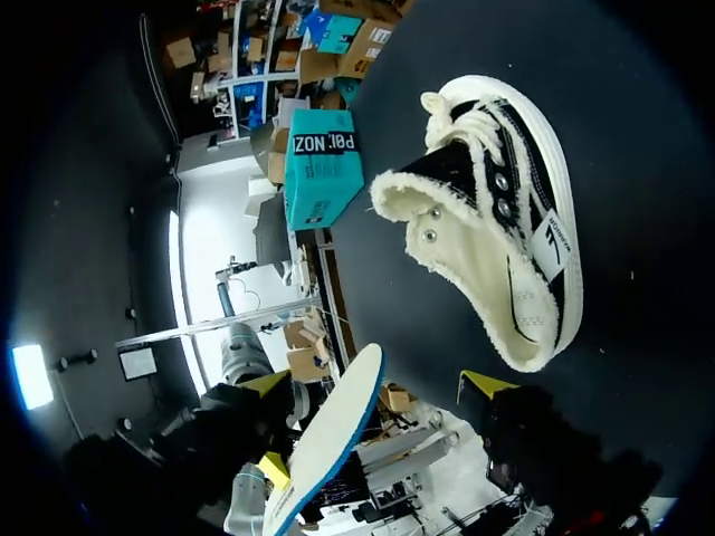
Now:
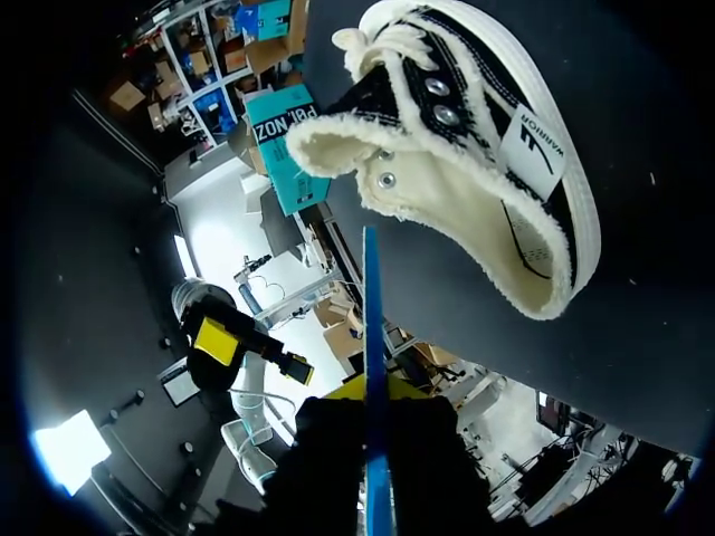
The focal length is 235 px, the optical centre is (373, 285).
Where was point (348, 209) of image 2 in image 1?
[353, 242]
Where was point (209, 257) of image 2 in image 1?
[196, 244]
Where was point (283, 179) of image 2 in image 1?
[306, 196]
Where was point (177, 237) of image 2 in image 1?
[172, 213]
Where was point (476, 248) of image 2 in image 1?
[483, 307]
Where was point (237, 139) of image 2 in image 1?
[259, 138]
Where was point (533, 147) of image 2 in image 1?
[551, 243]
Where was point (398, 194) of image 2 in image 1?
[435, 250]
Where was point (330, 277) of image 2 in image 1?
[308, 301]
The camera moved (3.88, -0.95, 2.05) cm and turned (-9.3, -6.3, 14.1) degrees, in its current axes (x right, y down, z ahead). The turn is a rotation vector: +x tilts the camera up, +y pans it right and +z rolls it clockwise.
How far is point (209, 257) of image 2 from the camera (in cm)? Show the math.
Same point in image 1: (196, 244)
Lens distortion: too large to triangulate
Estimated depth: about 307.1 cm
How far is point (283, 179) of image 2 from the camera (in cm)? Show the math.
Same point in image 1: (306, 196)
Lens distortion: too large to triangulate
Estimated depth: about 42.6 cm
